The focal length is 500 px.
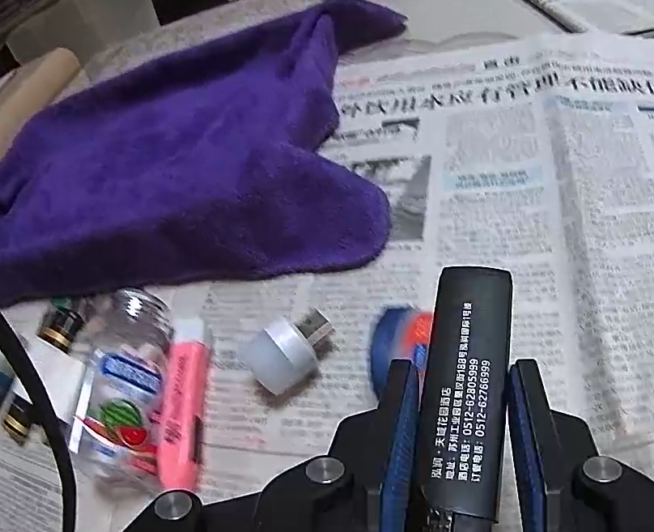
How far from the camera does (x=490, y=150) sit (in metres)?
0.235

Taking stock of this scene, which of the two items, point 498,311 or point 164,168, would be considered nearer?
point 498,311

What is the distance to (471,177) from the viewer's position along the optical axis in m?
0.228

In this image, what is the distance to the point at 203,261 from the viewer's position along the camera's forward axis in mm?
234

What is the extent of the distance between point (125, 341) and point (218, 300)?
51 mm

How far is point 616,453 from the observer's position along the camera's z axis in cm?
12.8

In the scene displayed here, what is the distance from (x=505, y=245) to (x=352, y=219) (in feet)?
0.221

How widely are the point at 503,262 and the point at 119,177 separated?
0.273 meters

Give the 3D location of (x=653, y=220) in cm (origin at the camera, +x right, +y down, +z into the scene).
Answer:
(13.4, -1.9, 17.5)

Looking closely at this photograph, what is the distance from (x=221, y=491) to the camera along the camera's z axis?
0.564ft

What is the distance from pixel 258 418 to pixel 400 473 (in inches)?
4.26

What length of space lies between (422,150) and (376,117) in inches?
1.88

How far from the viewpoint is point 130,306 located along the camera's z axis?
20.9cm

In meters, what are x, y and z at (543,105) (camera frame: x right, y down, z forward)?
(0.113, -0.088, 0.240)

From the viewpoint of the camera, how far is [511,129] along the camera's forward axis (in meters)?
0.240

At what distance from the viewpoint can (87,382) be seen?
184mm

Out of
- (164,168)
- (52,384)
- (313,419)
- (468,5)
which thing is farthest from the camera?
(468,5)

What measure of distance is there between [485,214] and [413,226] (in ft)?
0.107

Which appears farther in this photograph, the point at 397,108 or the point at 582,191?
the point at 397,108

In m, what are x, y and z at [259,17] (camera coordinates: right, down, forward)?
(-0.085, -0.258, 0.482)

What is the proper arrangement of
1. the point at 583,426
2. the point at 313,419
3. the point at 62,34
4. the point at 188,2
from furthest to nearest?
the point at 188,2 > the point at 62,34 > the point at 313,419 > the point at 583,426

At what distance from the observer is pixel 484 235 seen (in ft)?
0.667

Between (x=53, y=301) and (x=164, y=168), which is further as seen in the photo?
(x=164, y=168)
